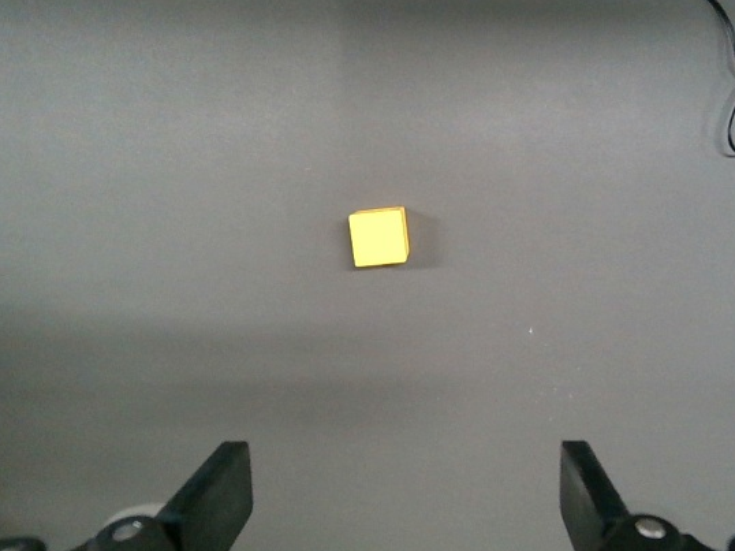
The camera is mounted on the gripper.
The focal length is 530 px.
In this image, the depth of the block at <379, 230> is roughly 50 centimetres.
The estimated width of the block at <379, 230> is 5 centimetres.
